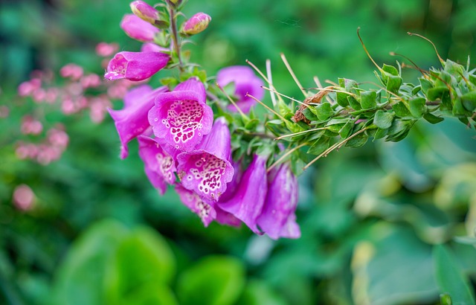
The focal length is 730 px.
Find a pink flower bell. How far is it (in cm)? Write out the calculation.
Position in the image: (182, 115)
Opposite edges: (171, 146), (195, 78)
Size in pixels = √((195 − 171)² + (146 − 78)²) = 72 px
Real size ≈ 3.5 cm
Distance = focal length × real size ÷ size in pixels = 730 × 3.5 ÷ 72 = 35.5 cm
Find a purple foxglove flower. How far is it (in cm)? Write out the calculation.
Position in the image: (208, 164)
Opposite edges: (198, 193), (224, 119)
Size in pixels = √((224 − 198)² + (193 − 119)²) = 78 px
Real size ≈ 3.9 cm
Distance = focal length × real size ÷ size in pixels = 730 × 3.9 ÷ 78 = 36.5 cm
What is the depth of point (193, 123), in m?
0.36
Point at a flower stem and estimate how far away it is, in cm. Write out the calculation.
Position in the image: (175, 36)
Opposite edges: (169, 4), (181, 71)
Size in pixels = √((181 − 169)² + (71 − 4)²) = 68 px
Real size ≈ 3.4 cm
Distance = focal length × real size ÷ size in pixels = 730 × 3.4 ÷ 68 = 36.5 cm
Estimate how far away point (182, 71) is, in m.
0.37
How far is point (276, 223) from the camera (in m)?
0.38
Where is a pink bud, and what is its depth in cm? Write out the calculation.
Position in the image: (135, 65)
Opposite edges: (107, 70), (169, 59)
Size in pixels = √((169 − 107)² + (70 − 59)²) = 63 px
Real size ≈ 3.1 cm
Distance = focal length × real size ÷ size in pixels = 730 × 3.1 ÷ 63 = 35.9 cm
